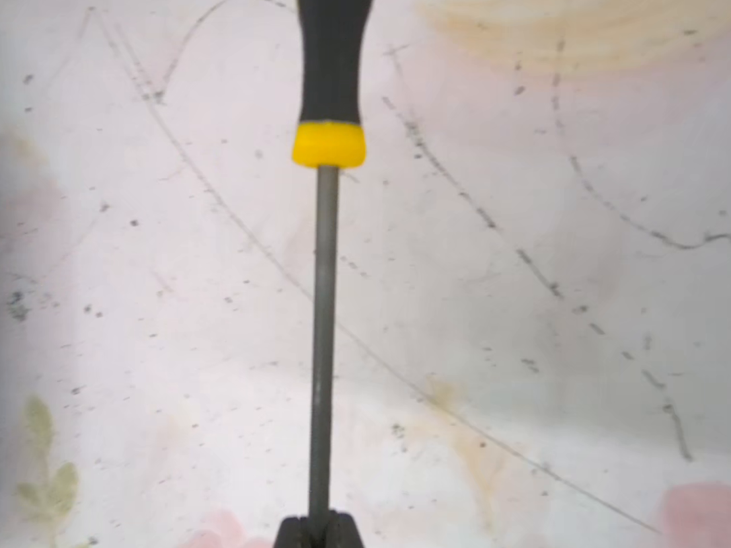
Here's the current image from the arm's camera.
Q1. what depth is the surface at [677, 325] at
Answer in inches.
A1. The camera is 6.3 in from the surface at [677, 325].

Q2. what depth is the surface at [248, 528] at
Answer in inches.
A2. The camera is 6.9 in from the surface at [248, 528].

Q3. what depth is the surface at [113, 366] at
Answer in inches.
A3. The camera is 7.3 in from the surface at [113, 366].

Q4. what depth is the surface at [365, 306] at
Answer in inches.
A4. The camera is 6.8 in from the surface at [365, 306].

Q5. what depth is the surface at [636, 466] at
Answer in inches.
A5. The camera is 6.3 in from the surface at [636, 466].

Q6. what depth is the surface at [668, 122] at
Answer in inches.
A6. The camera is 6.4 in from the surface at [668, 122].

